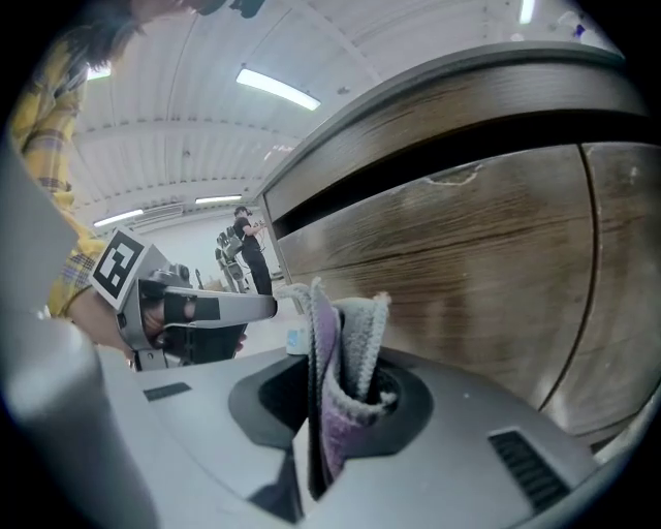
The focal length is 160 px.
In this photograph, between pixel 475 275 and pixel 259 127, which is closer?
pixel 475 275

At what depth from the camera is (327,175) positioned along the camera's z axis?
15.5 cm

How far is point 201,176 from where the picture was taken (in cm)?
244.2

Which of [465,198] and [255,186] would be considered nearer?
[465,198]

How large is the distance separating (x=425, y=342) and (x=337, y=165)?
8.28 inches

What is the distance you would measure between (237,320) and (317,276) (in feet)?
0.373

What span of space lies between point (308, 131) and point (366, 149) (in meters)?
3.466

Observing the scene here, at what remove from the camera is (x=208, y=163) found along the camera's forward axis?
7.273 ft

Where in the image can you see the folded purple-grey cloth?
[349,352]

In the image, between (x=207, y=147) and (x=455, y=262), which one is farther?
(x=207, y=147)

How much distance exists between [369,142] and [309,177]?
8.0 cm

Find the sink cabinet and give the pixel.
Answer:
(465, 259)

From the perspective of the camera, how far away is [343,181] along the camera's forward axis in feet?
0.488

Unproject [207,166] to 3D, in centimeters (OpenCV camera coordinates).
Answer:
(-249.4, -194.8, 227.6)

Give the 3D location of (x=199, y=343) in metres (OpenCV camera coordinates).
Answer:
(-0.144, 0.085, 0.128)

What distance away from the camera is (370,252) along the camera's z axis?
157mm

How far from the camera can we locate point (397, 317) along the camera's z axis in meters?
0.159

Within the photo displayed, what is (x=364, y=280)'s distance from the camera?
170mm

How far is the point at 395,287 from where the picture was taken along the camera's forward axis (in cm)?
15.1
